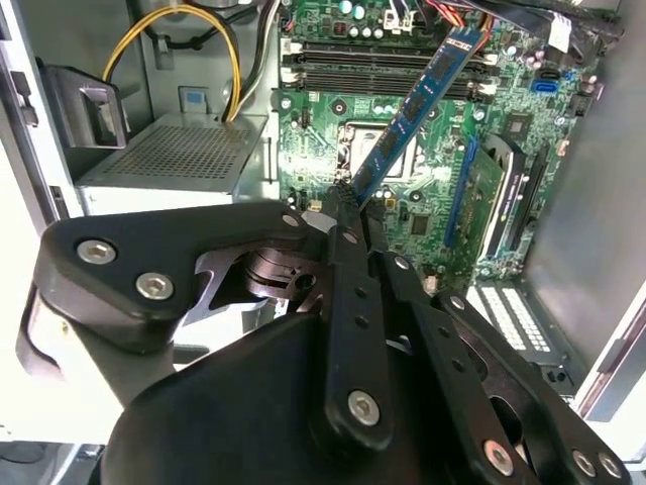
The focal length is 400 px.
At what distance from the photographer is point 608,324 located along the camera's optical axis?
0.285m

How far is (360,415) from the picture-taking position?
6.3 centimetres

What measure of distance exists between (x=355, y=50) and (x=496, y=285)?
0.264 meters

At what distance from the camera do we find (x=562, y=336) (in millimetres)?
334

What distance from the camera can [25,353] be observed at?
0.262ft

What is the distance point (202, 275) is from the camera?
92 millimetres

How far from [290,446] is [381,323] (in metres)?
0.033

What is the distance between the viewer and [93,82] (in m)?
0.182

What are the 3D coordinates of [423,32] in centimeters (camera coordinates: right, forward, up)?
(7.0, 27.1, 14.1)

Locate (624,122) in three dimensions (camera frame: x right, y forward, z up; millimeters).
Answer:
(211, 276, 82)

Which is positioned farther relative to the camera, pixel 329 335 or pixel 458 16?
pixel 458 16

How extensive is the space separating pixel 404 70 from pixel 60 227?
28.5 centimetres

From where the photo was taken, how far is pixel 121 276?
7.1 cm

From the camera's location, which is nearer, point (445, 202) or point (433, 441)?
point (433, 441)

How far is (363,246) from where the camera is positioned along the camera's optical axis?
0.127 metres

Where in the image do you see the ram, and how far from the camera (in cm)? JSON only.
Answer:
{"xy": [414, 111], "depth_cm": 15.7}

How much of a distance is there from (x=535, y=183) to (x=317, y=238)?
0.967ft

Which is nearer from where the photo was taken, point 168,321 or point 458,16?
point 168,321
